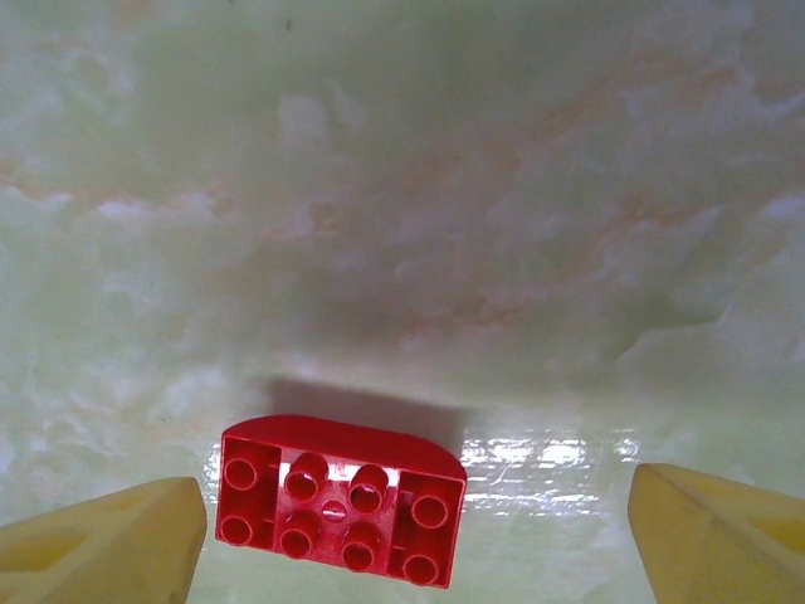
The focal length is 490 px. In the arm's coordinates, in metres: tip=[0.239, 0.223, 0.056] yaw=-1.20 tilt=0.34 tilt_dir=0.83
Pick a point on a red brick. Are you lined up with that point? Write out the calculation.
Red brick: pixel (340, 501)
Where the gripper would land: (438, 411)
Offset right in the picture ≈ -0.024 m
Offset up in the picture ≈ -0.020 m
Picture right, in the arm's axes = (cos(yaw), sin(yaw)) = (cos(-1.20), sin(-1.20)) = (0.362, -0.932)
Picture up, in the arm's axes = (-sin(yaw), cos(yaw)) = (0.932, 0.362)
Move = offset right × picture right + offset up × picture up = -0.024 × (0.362, -0.932) + (-0.020) × (0.932, 0.362) = (-0.027, 0.015) m
Target = tip + move = (0.239, 0.223) + (-0.027, 0.015) = (0.212, 0.238) m
Length of the move = √((-0.027)² + 0.015²) = 0.031 m
Lined up (within 0.02 m)? 0.031 ≥ 0.02, so no
